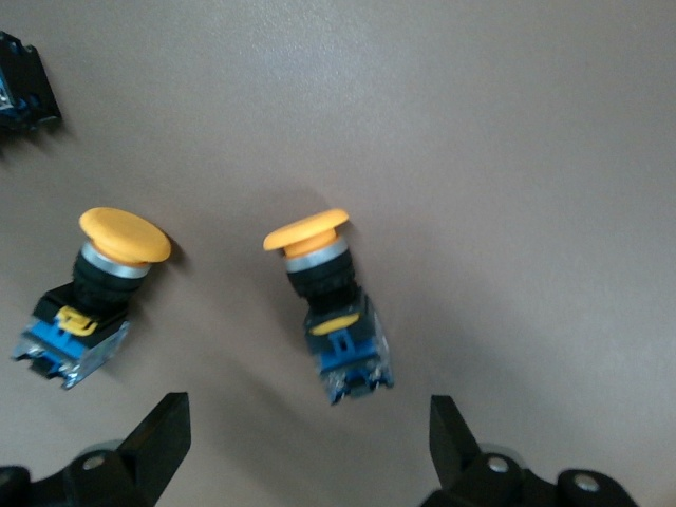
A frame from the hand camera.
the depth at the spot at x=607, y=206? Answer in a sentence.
From where the picture was taken, the spot at x=607, y=206 is about 18.9 cm away.
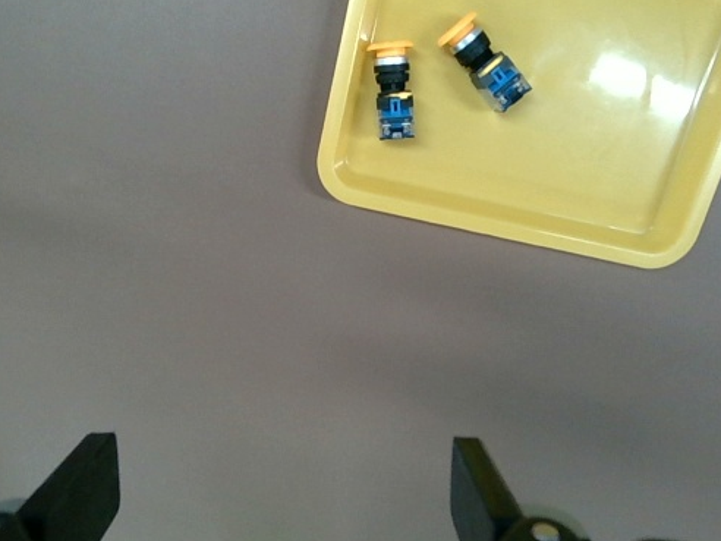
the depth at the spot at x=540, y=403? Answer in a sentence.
From where the picture was taken, the spot at x=540, y=403 is about 57.2 cm away.
